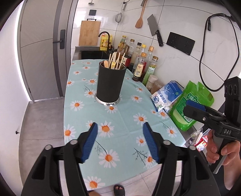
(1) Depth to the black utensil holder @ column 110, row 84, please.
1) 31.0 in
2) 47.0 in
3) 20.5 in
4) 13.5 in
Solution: 4) 13.5 in
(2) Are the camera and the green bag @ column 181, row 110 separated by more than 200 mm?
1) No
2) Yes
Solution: 2) Yes
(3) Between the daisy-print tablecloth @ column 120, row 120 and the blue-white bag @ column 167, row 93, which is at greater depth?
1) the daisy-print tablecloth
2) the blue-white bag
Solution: 2) the blue-white bag
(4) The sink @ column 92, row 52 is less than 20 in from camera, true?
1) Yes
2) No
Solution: 2) No
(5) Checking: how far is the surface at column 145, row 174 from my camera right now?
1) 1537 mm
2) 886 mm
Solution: 2) 886 mm
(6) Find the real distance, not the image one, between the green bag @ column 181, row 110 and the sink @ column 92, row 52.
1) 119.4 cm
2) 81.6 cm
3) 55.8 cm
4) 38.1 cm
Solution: 1) 119.4 cm
